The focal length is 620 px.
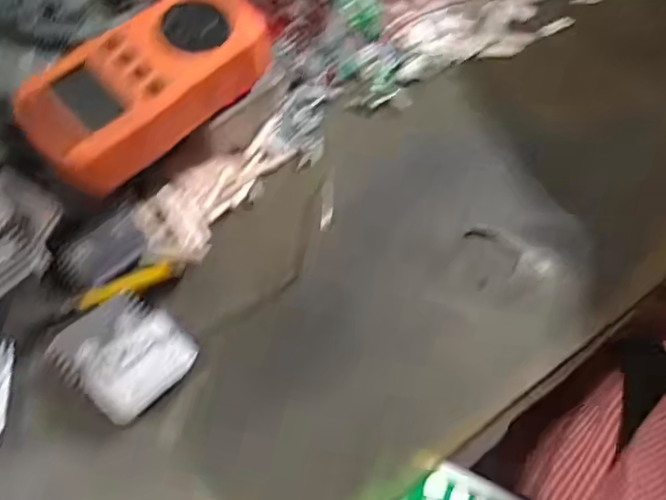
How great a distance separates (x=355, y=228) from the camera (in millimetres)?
353

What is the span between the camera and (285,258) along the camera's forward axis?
342mm

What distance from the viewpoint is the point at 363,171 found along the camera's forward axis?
36.9 centimetres

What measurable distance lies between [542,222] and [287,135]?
15.7 centimetres

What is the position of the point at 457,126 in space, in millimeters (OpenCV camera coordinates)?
(76, -75, 387)

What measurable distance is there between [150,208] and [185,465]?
0.148m

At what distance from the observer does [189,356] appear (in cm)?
30.1

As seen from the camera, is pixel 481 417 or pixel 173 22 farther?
pixel 173 22

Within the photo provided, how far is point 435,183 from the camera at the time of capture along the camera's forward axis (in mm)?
366

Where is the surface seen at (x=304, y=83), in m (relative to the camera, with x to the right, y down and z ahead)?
(-0.018, -0.105, 0.397)

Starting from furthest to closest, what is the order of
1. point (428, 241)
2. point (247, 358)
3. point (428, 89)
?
point (428, 89)
point (428, 241)
point (247, 358)

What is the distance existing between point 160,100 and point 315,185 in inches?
3.93

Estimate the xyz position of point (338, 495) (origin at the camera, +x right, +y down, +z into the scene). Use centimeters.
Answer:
(0.3, 11.5, 28.3)

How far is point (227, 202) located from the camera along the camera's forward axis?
357 mm

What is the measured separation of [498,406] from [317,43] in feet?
0.817

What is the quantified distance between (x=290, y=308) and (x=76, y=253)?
0.119 m

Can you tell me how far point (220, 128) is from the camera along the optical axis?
14.03 inches

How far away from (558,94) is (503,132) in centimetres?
4.4

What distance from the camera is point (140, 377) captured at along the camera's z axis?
292 mm

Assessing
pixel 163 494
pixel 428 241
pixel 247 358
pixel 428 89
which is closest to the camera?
pixel 163 494

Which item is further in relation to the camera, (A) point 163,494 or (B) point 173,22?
(B) point 173,22

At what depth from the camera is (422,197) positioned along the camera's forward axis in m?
0.362

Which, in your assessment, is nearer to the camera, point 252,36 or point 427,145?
point 252,36
